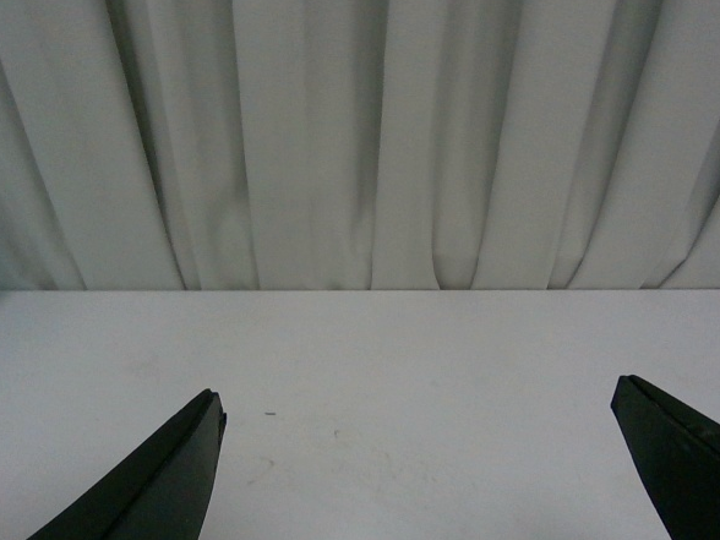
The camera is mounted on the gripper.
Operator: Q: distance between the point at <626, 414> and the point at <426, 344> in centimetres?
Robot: 45.1
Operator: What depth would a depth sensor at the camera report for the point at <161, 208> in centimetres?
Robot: 53.1
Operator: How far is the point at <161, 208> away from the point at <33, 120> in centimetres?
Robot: 13.8
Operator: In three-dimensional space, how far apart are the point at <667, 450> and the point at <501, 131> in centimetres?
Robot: 44.0
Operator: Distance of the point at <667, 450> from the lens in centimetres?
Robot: 8.3
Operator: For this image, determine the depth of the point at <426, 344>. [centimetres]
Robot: 54.2
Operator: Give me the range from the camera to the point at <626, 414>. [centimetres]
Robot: 9.6
